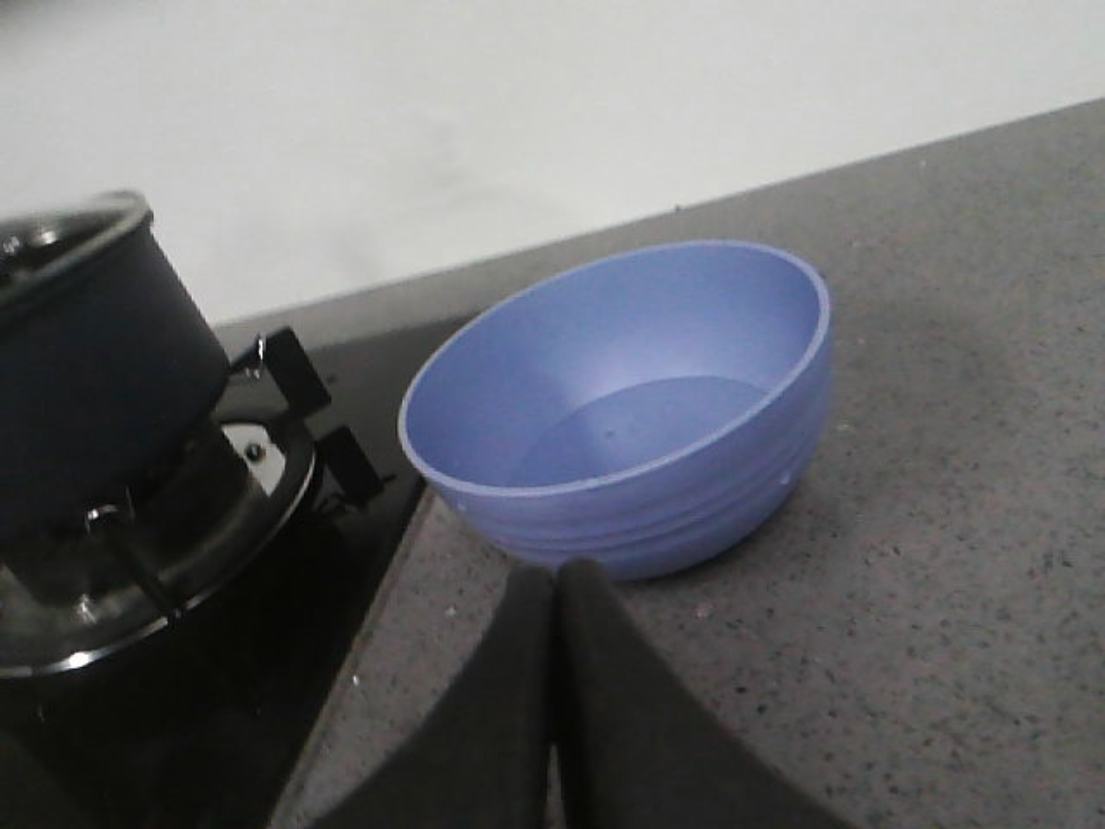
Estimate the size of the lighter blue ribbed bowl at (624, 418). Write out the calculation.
Physical span ≈ 12.3 cm
Opposite edges: (432, 484), (830, 351)
Span in pixels = √((830 - 432)² + (484 - 351)²) = 420 px
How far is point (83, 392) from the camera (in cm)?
31.8
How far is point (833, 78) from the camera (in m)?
0.52
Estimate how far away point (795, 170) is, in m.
0.56
